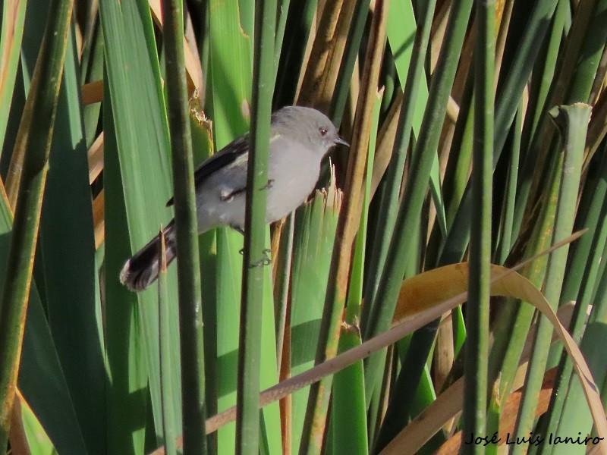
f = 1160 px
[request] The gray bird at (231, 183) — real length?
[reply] 11.3 cm
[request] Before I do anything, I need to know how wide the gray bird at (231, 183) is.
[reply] 3.8 cm
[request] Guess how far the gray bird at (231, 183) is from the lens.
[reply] 52.0 cm
